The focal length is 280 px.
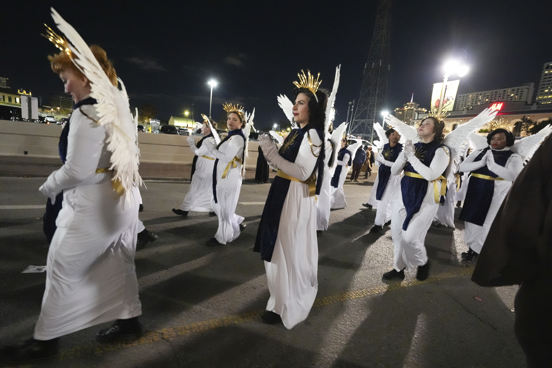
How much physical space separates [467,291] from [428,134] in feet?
6.43

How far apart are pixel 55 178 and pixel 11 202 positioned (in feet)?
16.1

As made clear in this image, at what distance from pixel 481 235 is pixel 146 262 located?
4.92 meters

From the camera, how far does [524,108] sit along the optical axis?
4984 cm

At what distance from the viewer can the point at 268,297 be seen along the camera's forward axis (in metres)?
2.89

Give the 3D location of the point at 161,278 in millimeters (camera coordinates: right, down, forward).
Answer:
(-1244, 1021, 3051)

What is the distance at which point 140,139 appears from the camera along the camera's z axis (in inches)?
452

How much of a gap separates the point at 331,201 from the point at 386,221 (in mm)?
1751

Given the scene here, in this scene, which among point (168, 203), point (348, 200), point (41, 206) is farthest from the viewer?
point (348, 200)

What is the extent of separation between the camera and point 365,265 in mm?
3916

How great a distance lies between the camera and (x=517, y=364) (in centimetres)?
220

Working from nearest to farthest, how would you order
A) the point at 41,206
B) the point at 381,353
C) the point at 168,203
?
1. the point at 381,353
2. the point at 41,206
3. the point at 168,203

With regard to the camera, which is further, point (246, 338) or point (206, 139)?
point (206, 139)

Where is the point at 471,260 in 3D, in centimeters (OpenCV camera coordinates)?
(305, 120, 439)

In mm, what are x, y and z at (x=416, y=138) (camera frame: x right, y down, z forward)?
(1951, -634, 3904)

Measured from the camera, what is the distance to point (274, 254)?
94.3 inches

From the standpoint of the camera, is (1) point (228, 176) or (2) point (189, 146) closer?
(1) point (228, 176)

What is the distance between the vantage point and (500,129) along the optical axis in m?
4.27

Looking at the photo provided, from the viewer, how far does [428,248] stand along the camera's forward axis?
4.90 m

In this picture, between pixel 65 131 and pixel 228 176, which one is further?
pixel 228 176

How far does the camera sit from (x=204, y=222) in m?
5.12

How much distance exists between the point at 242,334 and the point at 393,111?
6931cm

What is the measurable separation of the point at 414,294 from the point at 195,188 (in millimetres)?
3922
